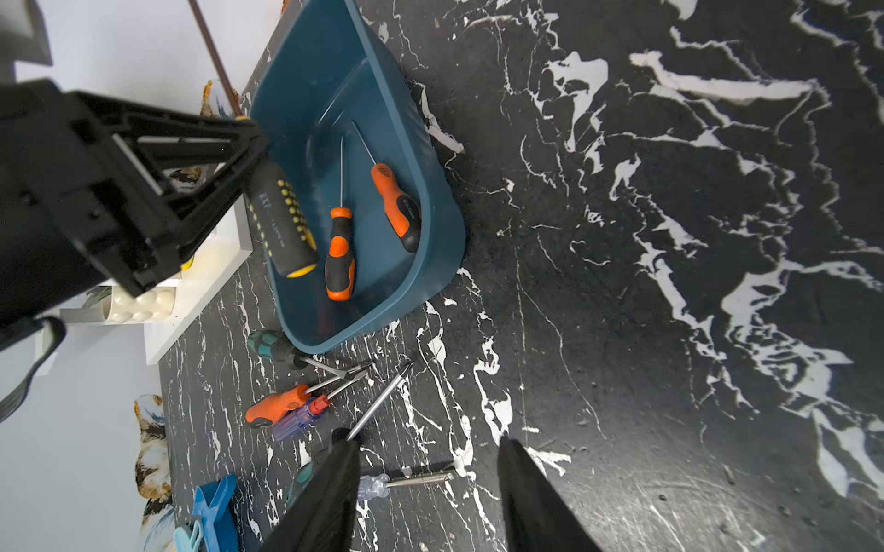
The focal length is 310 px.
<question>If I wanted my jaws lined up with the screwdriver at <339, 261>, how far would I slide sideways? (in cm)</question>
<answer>Left 8.2 cm.</answer>
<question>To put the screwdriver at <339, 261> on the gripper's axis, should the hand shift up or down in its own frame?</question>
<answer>Down.</answer>
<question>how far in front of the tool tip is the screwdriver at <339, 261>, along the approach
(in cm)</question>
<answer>19.1 cm.</answer>
